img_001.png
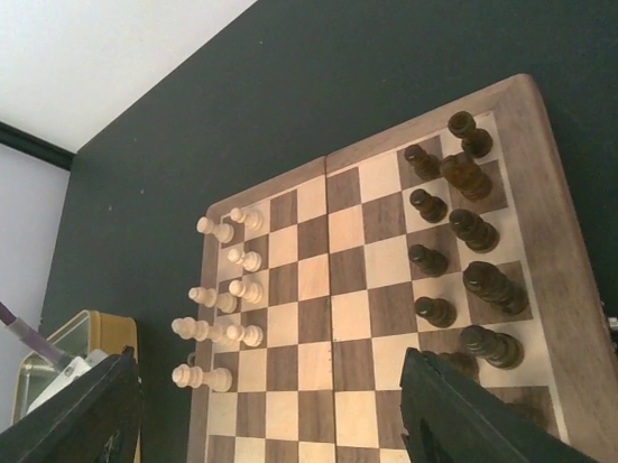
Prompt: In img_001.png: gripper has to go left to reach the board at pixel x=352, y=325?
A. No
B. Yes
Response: A

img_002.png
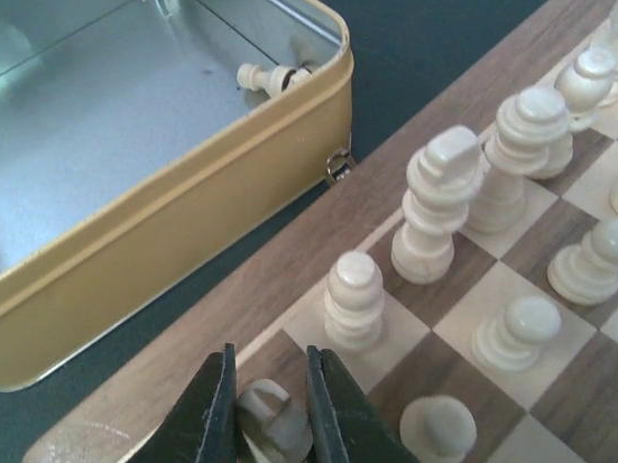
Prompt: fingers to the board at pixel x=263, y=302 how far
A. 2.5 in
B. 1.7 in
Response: B

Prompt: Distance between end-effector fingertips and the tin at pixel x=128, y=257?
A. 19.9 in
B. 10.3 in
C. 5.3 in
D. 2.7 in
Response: D

